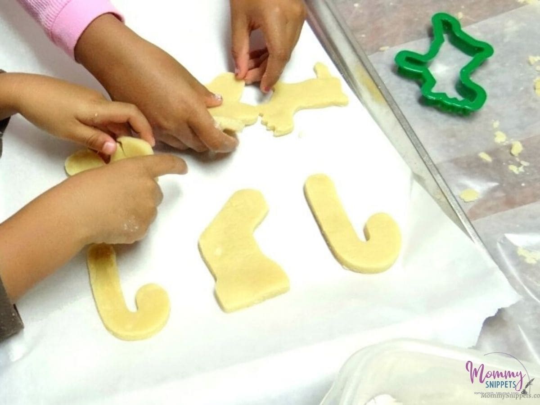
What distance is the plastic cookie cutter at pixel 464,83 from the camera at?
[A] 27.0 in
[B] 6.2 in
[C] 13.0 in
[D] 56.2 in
A
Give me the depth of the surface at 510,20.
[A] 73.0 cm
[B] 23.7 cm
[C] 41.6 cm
A
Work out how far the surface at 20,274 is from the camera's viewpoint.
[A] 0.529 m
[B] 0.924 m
A
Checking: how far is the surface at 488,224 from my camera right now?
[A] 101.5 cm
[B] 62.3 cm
B
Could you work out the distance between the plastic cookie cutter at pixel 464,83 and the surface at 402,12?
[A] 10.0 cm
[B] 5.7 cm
A
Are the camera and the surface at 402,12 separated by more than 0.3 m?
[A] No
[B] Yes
B
